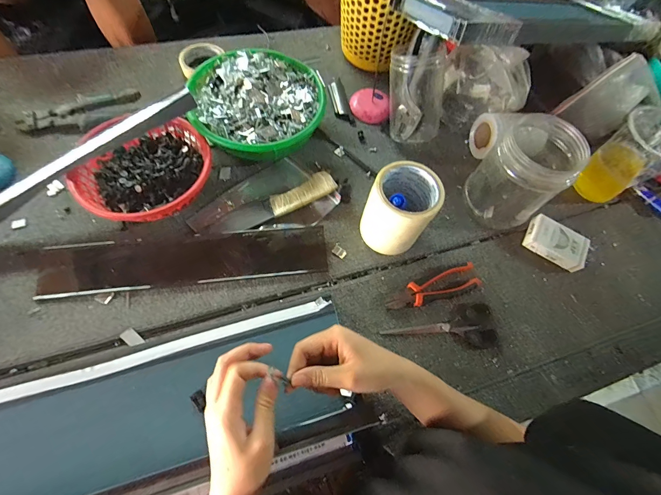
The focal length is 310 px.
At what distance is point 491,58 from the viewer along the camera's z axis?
52.9cm

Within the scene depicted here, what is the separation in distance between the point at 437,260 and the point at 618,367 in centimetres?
30.9

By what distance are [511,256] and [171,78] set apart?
74.5cm

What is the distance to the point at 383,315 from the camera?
46.7 centimetres

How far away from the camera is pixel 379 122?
2.056ft

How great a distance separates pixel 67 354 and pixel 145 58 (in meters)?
0.617

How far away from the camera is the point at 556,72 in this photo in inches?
27.85

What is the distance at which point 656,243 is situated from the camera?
1.849ft

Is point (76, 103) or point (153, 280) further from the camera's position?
point (76, 103)

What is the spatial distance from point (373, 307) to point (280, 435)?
20.7cm

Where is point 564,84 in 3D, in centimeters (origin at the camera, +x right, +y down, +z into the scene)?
(52.0, -36.2, 69.6)

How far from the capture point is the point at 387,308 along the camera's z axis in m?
0.464

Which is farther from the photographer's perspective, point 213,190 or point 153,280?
point 213,190

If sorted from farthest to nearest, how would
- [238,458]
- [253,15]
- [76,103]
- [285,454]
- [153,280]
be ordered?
[253,15] → [76,103] → [153,280] → [285,454] → [238,458]

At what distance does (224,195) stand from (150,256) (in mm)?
150

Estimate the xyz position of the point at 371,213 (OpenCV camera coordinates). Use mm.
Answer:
(63, -53, 482)

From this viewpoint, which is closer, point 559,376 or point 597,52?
point 559,376

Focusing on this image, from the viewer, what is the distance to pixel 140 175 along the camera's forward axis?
0.498 meters

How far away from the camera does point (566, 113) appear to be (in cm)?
68.3

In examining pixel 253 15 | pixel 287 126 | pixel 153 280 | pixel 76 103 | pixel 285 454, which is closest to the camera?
pixel 285 454

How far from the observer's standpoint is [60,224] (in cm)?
49.1

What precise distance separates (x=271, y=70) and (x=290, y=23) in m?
1.154

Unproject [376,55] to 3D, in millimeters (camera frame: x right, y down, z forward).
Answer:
(97, -405, 661)
